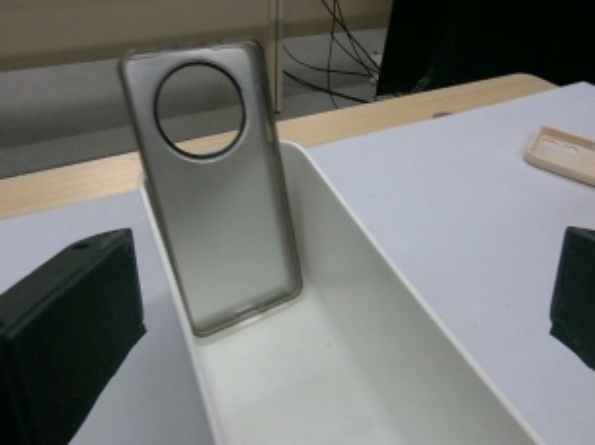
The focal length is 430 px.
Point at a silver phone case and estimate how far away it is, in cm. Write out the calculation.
Location: (219, 192)
Opposite edges: (189, 48), (237, 323)
Size in the image = √((237 - 189)² + (323 - 48)²) = 279 px
Real size ≈ 16.4 cm
Depth = focal length · real size / size in the image = 430 · 16.4 / 279 = 25.3 cm
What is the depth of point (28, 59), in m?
1.367
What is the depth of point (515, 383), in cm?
25.1
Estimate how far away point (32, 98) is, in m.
1.903
